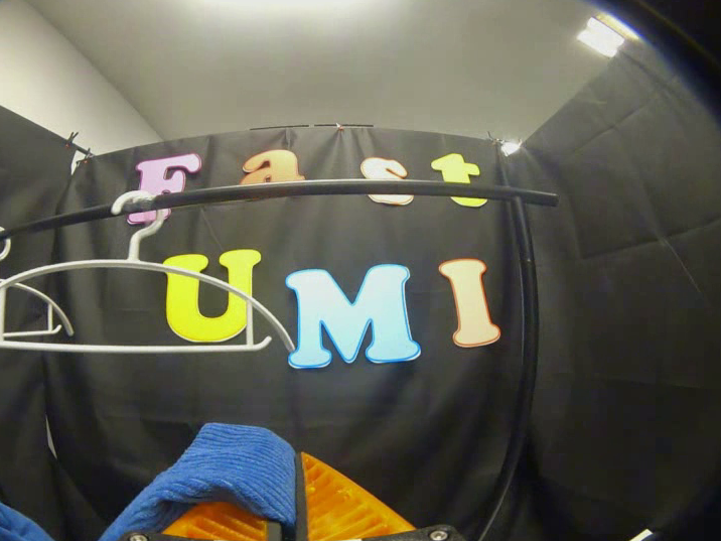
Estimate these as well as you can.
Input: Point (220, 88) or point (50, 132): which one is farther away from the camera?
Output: Point (220, 88) is the more distant one.
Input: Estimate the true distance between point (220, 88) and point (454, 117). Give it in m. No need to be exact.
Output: approx 1.8 m
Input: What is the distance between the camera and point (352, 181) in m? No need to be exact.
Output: Estimated at 0.3 m.
